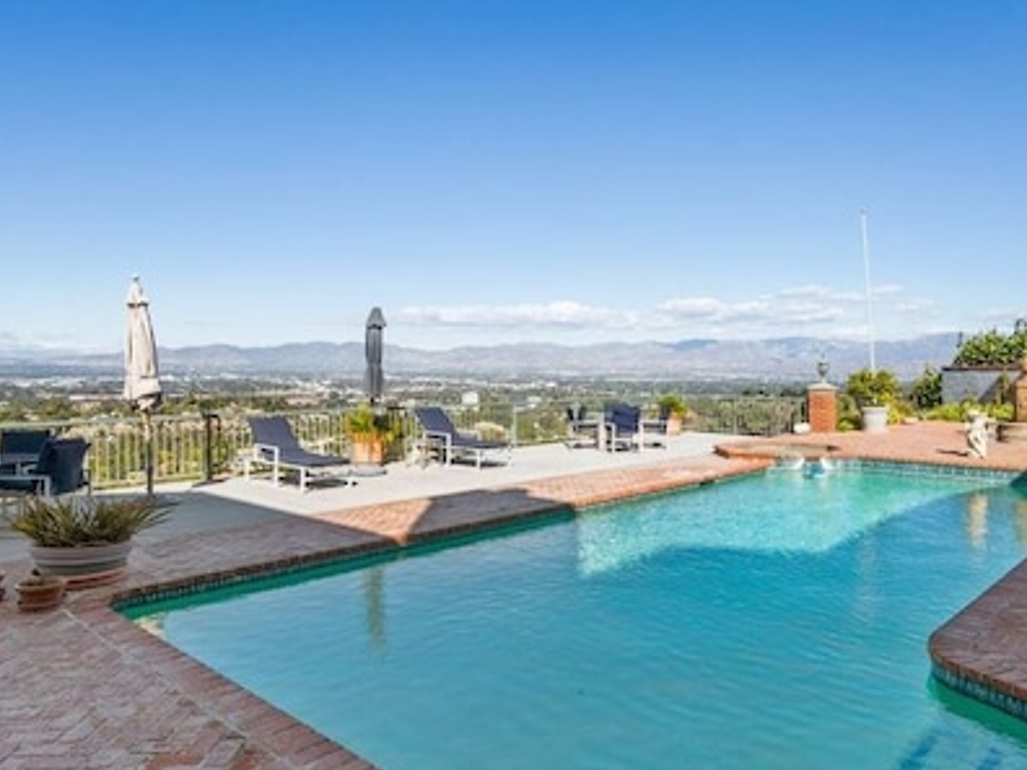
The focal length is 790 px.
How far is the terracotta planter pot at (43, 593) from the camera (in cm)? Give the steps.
Endpoints: (15, 591), (66, 591)
Physical span ≈ 30.3 cm
Span in pixels = 66 - 15 = 51 px
Distance = focal length × physical span / span in pixels = 790 × 30.3 / 51 = 469.4 cm
